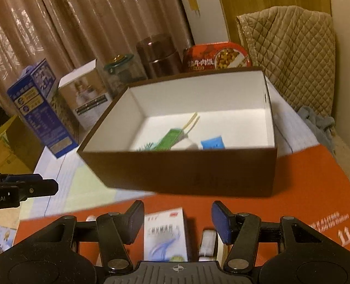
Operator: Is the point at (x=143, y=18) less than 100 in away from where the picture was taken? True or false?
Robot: True
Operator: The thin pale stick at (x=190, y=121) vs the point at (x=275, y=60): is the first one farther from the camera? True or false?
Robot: False
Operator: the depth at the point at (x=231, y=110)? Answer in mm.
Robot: 495 mm
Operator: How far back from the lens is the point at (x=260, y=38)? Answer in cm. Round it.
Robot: 57 cm
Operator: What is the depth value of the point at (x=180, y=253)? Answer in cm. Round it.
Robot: 25 cm
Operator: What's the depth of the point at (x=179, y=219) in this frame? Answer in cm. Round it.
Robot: 29 cm
